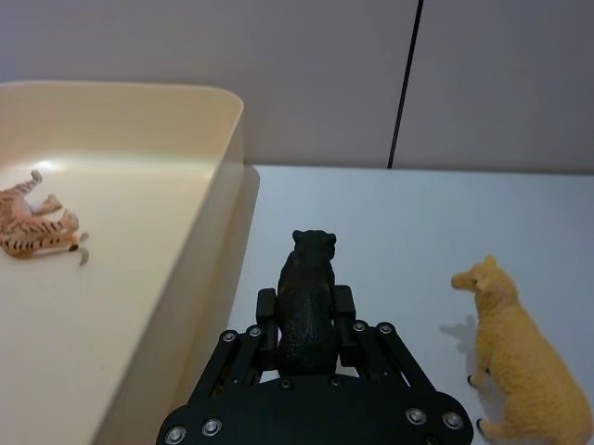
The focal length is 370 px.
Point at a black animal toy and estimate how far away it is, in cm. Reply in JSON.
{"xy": [311, 264], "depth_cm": 16.7}
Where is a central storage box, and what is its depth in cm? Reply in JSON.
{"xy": [200, 269], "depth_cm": 21.4}
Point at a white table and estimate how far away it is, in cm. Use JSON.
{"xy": [408, 233], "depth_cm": 32.0}
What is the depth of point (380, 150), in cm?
39.7
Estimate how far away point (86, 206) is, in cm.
32.7
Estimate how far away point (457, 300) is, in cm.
26.1
